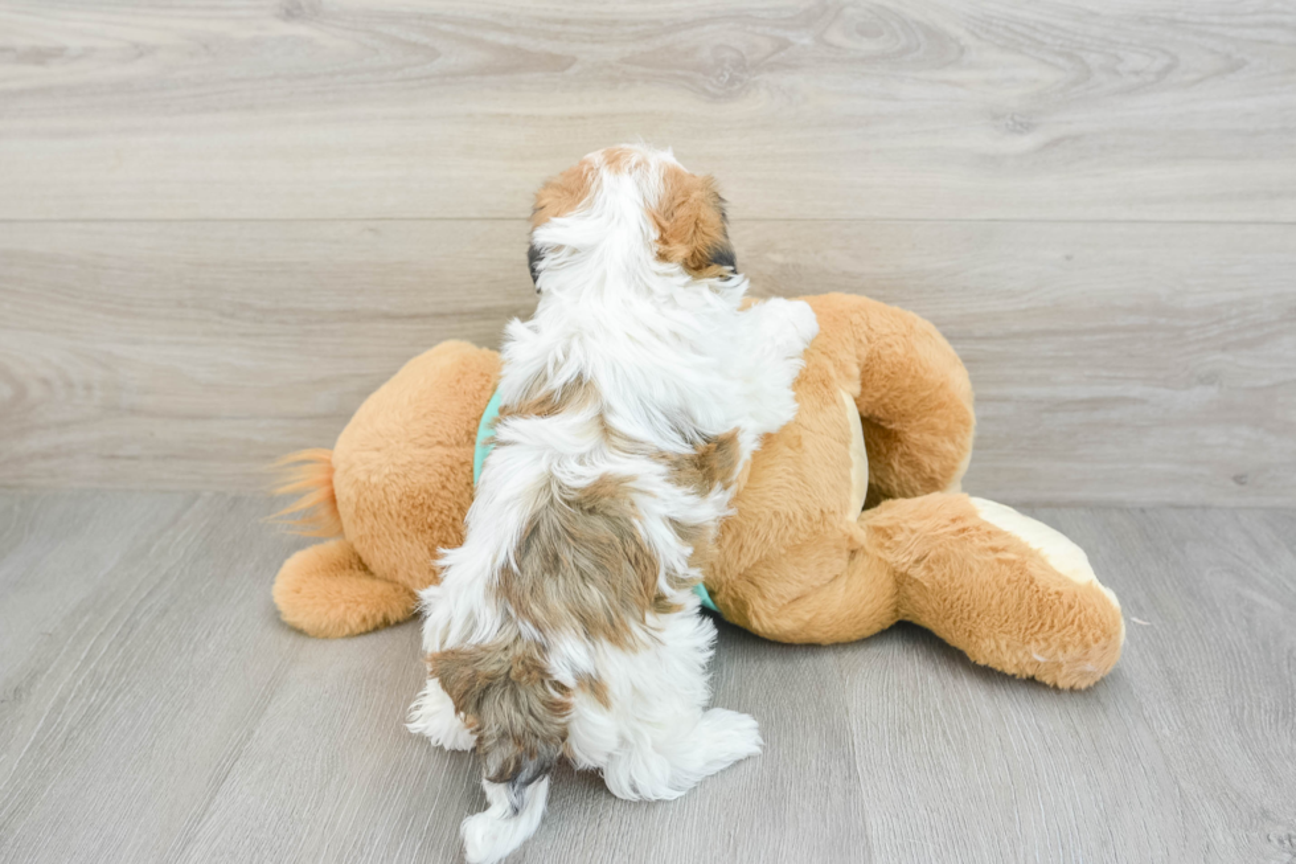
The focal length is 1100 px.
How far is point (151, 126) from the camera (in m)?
0.766
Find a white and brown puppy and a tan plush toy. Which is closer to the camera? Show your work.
White and brown puppy: pixel (606, 502), depth: about 55.5 cm
Tan plush toy: pixel (783, 539), depth: about 64.7 cm
Comparison: 55.5 < 64.7
Closer to the camera: white and brown puppy
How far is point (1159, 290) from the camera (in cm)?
76.3
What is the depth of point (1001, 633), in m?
0.643
